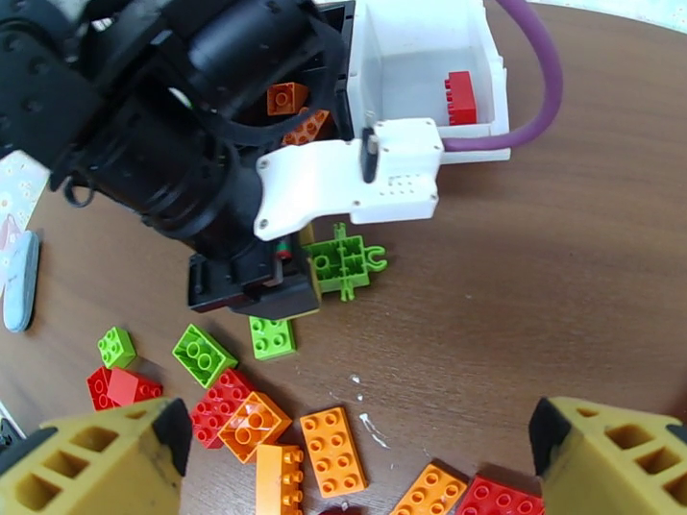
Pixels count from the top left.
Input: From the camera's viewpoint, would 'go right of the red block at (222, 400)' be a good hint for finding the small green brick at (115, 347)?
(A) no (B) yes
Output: A
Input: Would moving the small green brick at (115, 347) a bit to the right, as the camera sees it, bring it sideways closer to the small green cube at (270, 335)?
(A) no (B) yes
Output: B
